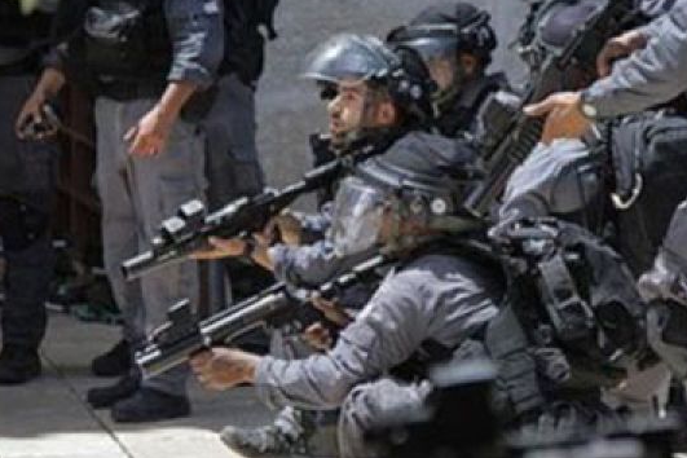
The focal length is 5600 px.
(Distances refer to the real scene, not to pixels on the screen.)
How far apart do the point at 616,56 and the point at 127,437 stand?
11.5ft

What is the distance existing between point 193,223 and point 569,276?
129 inches

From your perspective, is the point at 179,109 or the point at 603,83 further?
the point at 179,109

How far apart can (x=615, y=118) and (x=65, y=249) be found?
8.29 meters

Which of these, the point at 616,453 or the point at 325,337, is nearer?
the point at 616,453

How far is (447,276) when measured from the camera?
12838 millimetres

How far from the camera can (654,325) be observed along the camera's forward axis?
1291cm

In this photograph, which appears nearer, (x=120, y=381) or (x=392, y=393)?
(x=392, y=393)

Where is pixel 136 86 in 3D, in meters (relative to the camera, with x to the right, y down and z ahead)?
(-0.66, -0.46, 17.95)

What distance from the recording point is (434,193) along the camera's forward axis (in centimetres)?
1322

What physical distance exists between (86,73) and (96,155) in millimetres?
2815

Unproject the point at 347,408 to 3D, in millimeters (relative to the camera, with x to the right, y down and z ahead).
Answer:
(9, 408, 12785)

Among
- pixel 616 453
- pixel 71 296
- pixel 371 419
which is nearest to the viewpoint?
pixel 616 453

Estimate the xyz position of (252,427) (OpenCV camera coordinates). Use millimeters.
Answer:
(-281, 617, 17429)

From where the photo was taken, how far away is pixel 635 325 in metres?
12.8

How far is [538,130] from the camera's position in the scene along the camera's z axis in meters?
15.1

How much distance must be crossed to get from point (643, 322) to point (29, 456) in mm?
4364

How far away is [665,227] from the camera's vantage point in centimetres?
1523

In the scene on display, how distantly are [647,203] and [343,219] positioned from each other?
1.65m

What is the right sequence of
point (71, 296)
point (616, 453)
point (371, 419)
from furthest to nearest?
point (71, 296), point (371, 419), point (616, 453)

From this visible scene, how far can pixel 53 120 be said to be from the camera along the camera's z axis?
61.9ft

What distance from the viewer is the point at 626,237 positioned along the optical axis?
1541 cm

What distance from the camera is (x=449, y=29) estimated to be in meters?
16.5
